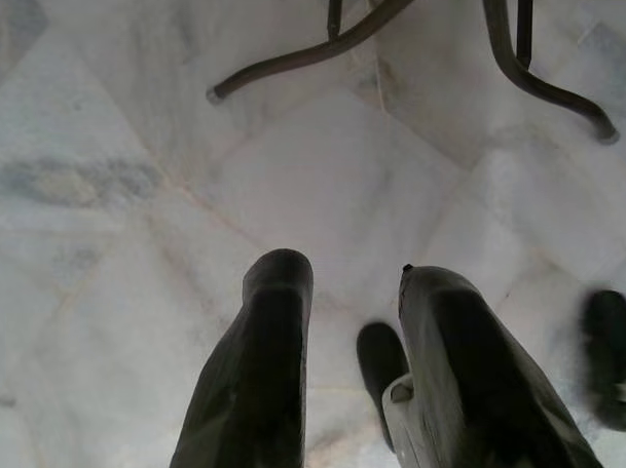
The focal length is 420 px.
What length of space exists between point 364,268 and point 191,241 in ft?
0.932

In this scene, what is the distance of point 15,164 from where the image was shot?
2.296ft

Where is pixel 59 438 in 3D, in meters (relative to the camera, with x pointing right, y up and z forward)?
(-0.407, -0.329, 0.678)

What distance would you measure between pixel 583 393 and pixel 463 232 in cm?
31.8

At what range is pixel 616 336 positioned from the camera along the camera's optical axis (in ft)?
2.107

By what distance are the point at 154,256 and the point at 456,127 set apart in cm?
53.8

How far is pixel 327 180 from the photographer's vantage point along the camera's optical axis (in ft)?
2.252

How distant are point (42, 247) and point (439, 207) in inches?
25.71

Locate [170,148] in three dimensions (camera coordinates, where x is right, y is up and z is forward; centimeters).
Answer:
(-23.7, 14.3, 69.6)

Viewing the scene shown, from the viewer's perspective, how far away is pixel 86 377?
2.230ft

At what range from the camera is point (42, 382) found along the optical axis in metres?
0.681

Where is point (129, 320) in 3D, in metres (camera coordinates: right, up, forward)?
(-0.297, -0.140, 0.682)

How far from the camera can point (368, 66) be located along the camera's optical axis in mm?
692

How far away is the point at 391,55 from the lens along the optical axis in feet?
2.270

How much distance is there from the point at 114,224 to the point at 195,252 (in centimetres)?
14.3

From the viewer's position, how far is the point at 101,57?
71.2 cm

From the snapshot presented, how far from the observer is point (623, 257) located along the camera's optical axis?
26.37 inches

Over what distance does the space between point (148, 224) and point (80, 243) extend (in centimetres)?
11.6
